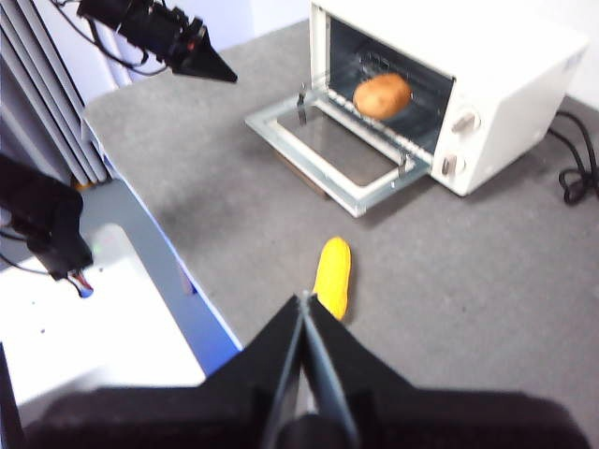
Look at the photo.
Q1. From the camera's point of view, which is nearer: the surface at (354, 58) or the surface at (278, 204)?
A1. the surface at (278, 204)

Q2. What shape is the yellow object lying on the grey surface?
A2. It is long and narrow with rounded ends.

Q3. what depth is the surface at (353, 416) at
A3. 6.9 cm

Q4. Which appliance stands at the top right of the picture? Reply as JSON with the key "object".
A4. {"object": "toaster oven"}

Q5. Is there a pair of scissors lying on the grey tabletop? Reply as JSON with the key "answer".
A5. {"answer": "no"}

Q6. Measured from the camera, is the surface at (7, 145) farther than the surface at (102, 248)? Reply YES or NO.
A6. YES

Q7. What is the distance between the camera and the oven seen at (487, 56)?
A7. 54.4 cm

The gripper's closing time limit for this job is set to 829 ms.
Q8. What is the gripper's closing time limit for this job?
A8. 829 ms

